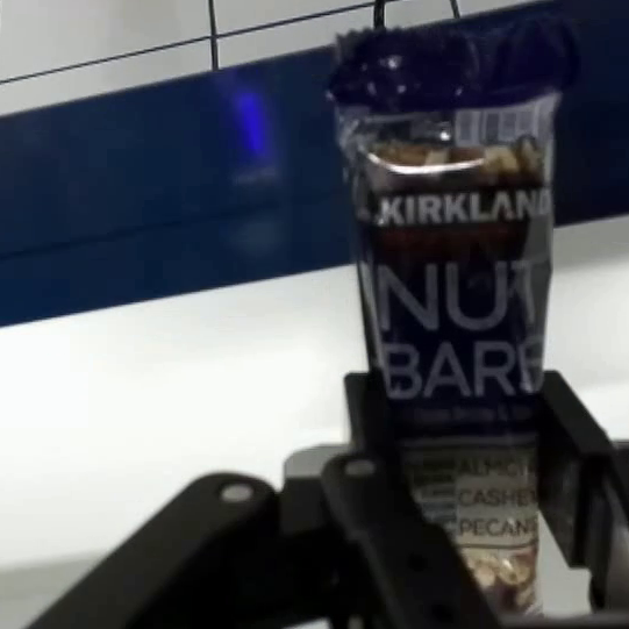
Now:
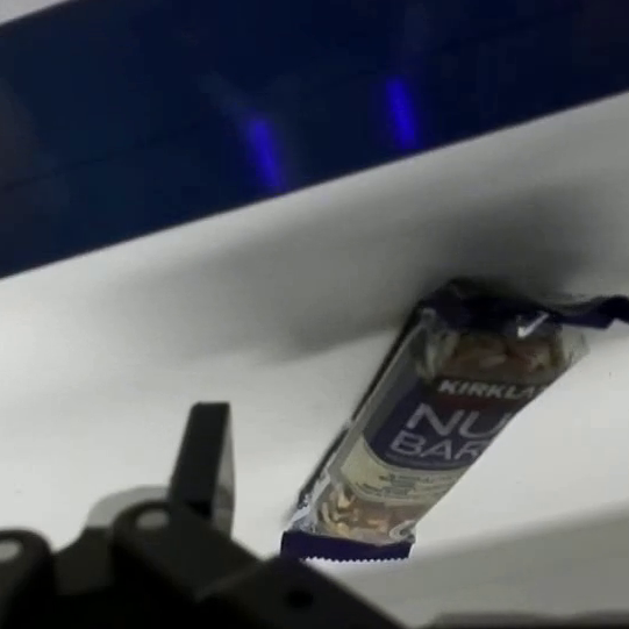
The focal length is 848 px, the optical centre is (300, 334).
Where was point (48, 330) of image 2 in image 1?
[102, 348]
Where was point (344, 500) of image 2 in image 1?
hidden
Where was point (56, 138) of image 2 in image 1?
[119, 207]
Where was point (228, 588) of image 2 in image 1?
on the gripper
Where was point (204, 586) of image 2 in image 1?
on the gripper
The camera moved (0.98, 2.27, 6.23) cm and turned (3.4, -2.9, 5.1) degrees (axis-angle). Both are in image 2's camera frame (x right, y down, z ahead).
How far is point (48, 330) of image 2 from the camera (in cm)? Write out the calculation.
Match in image 1: (102, 348)
Lens distortion: small
Corrected for the turn = (102, 348) rotated by (-3.4, 2.9, -5.1) degrees = (150, 414)
Shift in x = 150 - 48 = 102 px
Pixels from centre = 150 - 300 = -150 px
Depth = (focal length × move right - pixels from centre × move ahead) / shift = (848 × 0.98 - (-150) × 6.23) / 102 = (831.04 - (-934.5)) / 102 = 1765.54 / 102 = 17.3 cm
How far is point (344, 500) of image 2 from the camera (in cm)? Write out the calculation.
Match in image 1: hidden, so can't triangulate
Depth by eye ≈ 24.9 cm
